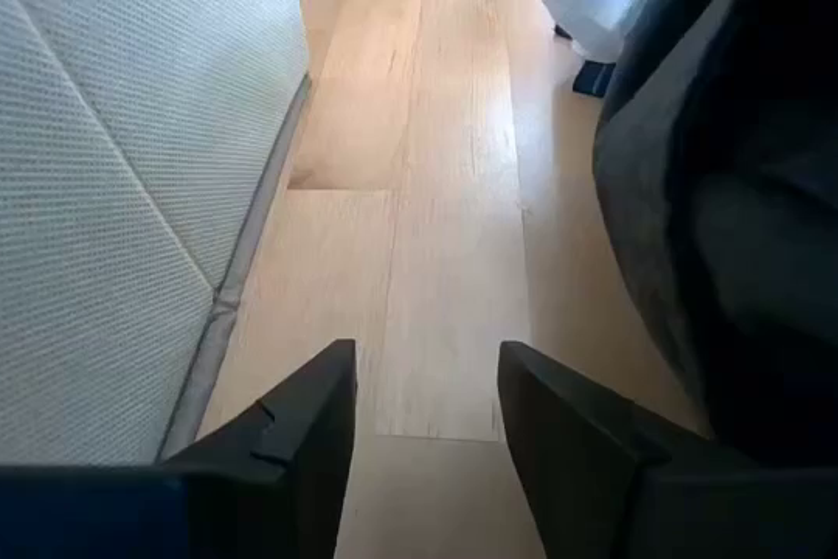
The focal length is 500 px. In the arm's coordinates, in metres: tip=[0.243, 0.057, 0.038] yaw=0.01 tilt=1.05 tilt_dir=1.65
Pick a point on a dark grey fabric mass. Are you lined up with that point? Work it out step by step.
Dark grey fabric mass: pixel (759, 218)
Going straight down, the gripper lands at: (444, 446)
Error right in the picture ≈ 0.052 m
Error up in the picture ≈ 0.002 m
Picture right, in the arm's axes = (cos(yaw), sin(yaw)) = (cos(0.01), sin(0.01)) = (1.000, 0.010)
Picture up, in the arm's axes = (-sin(yaw), cos(yaw)) = (-0.010, 1.000)
Move = error right × picture right + error up × picture up = 0.052 × (1.000, 0.010) + 0.002 × (-0.010, 1.000) = (0.052, 0.003) m
Goal = tip + move = (0.243, 0.057) + (0.052, 0.003) = (0.295, 0.060) m
Distance to move = √(0.052² + 0.003²) = 0.052 m
Lined up (within 0.02 m)? 0.052 ≥ 0.02, so no
